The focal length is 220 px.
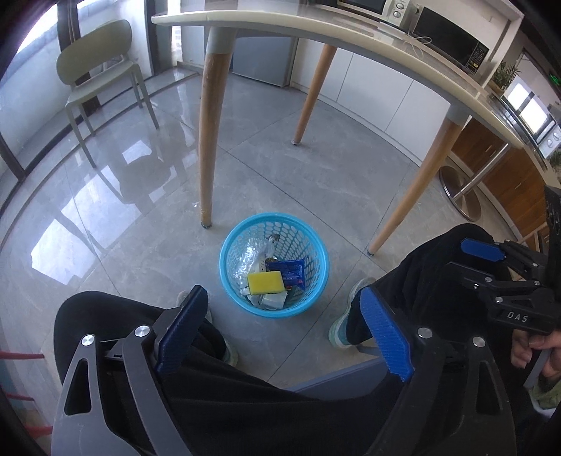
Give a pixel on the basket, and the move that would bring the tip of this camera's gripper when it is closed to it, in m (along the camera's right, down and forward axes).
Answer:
[317, 280], offset (0.085, 0.087, 0.391)

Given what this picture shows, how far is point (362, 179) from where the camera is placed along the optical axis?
3.294 ft

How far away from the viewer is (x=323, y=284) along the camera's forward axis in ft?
1.61

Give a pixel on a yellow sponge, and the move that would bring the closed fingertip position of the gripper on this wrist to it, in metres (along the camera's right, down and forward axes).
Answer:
(265, 282), offset (-0.045, 0.092, 0.396)

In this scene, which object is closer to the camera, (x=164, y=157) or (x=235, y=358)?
(x=235, y=358)

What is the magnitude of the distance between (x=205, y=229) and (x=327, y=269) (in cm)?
48.9

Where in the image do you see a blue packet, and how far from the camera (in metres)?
(290, 272), 0.584 metres

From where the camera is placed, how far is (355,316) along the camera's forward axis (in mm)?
555

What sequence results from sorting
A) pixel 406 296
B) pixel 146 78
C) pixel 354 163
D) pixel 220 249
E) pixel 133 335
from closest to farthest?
pixel 133 335, pixel 406 296, pixel 220 249, pixel 354 163, pixel 146 78

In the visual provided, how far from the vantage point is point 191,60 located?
1274 millimetres

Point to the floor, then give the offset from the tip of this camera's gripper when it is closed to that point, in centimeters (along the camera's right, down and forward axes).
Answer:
(333, 175), offset (23.9, -30.4, 85.4)

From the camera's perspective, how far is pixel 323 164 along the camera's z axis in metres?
1.00

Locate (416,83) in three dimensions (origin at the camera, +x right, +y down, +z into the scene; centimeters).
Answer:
(71.9, -80.0, 79.0)

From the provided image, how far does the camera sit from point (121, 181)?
0.81 metres

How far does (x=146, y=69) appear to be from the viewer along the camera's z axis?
4.049 ft

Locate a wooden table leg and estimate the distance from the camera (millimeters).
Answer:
[210, 140], 422 millimeters

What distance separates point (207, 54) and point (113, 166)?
0.99 m

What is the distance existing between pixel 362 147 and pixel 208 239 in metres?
0.97

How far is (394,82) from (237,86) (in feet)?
3.50

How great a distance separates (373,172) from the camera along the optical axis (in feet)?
3.42

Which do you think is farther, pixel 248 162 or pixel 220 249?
pixel 248 162

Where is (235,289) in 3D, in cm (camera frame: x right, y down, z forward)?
(-12.0, 14.5, 51.4)
